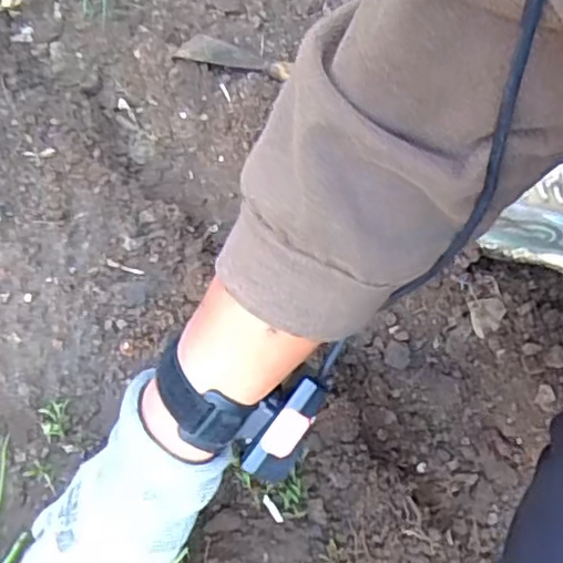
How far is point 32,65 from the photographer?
781 millimetres

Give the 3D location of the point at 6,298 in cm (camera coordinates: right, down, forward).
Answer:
(-26.5, 1.6, 64.0)

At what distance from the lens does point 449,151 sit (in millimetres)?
288

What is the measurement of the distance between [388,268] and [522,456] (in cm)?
33.9

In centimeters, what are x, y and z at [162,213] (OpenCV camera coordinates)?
(-12.1, -7.0, 67.8)

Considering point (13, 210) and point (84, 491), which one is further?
point (13, 210)

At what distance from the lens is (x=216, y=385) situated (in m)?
0.36

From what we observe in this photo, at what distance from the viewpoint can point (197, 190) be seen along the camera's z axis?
0.72m

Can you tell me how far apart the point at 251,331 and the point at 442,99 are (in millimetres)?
156

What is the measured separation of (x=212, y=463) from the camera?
38.5cm

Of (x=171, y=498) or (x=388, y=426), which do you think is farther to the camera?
(x=388, y=426)

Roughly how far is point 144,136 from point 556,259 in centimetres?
44.7

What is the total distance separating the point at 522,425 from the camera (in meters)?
0.59

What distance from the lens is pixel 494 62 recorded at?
248mm

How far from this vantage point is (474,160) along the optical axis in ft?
0.92

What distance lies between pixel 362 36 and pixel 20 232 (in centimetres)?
50.9

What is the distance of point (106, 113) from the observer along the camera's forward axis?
762mm

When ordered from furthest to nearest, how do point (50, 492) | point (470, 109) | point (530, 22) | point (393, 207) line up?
point (50, 492) → point (393, 207) → point (470, 109) → point (530, 22)

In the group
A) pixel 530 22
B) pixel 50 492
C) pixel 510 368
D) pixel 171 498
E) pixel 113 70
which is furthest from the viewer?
pixel 113 70

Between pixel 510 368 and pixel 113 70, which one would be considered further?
pixel 113 70

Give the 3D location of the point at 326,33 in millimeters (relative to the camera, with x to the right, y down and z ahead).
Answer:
(21, -116, 311)

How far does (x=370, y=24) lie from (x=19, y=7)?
692 millimetres

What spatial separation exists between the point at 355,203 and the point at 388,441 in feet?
1.11
